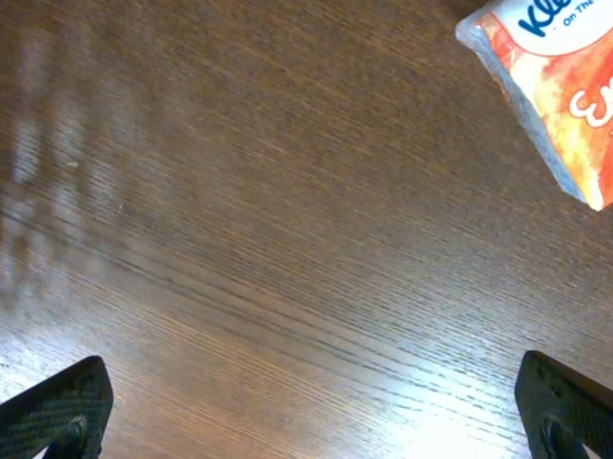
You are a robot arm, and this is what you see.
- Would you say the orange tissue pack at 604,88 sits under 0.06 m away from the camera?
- No
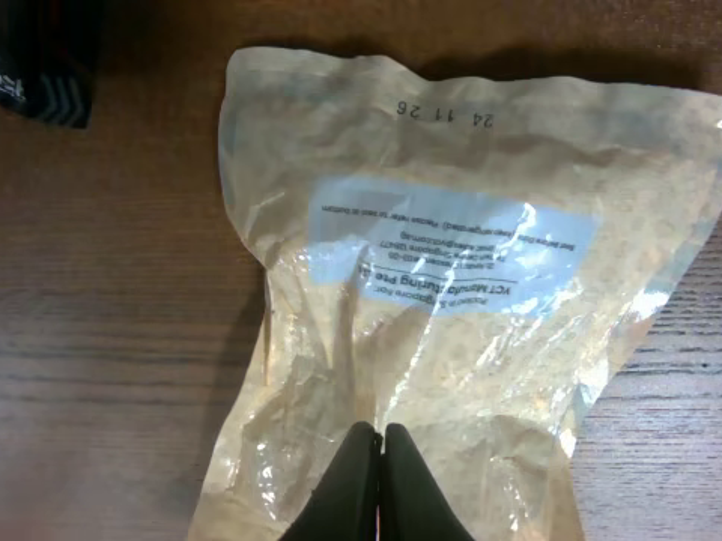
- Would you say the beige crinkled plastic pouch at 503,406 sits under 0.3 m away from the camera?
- Yes
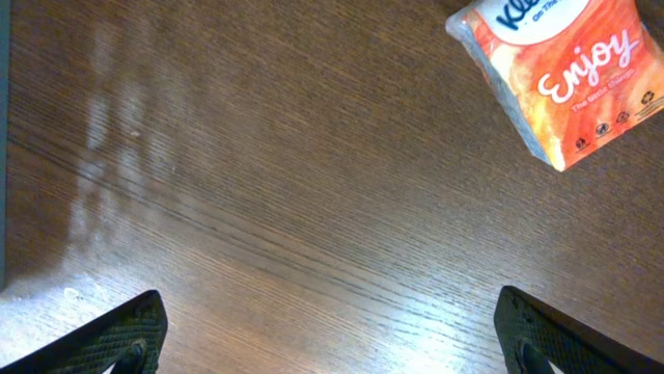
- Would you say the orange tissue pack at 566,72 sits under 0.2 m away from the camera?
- Yes
